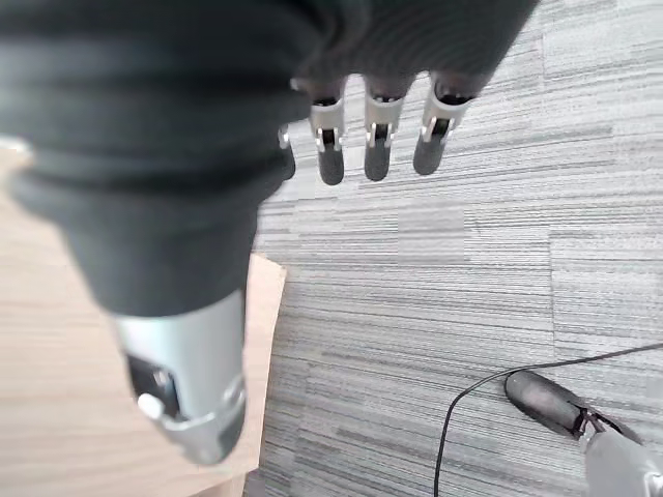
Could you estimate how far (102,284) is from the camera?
0.061 meters

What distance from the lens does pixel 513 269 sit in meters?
0.552

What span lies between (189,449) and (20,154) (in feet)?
1.157

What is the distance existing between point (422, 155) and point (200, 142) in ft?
0.466

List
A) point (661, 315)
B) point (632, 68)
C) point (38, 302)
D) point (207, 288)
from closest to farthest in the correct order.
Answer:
1. point (207, 288)
2. point (38, 302)
3. point (661, 315)
4. point (632, 68)

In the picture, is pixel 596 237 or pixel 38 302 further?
pixel 596 237

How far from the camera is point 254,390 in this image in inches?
25.70

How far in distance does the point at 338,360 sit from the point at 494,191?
429 millimetres

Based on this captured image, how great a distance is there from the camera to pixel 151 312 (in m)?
0.064

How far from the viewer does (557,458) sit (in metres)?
0.470

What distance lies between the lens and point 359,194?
0.712m

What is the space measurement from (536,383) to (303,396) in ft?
1.311

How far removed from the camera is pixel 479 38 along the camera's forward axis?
0.075 m

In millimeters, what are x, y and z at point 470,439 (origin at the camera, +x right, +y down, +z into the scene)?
(245, 278, 520)

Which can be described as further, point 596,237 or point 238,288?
point 596,237

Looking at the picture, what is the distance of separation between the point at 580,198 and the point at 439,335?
319 mm

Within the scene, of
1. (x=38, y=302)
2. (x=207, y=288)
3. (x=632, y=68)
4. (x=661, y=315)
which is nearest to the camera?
(x=207, y=288)

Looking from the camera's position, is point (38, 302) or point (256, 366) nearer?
point (38, 302)

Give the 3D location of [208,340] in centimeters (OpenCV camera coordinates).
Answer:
(-2.4, 1.7, 7.2)

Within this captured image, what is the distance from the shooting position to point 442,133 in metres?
0.147

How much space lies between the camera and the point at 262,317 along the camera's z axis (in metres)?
0.671

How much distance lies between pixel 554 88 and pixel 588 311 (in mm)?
397

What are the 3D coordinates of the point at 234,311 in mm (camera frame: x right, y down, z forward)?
(-19, 11, 75)
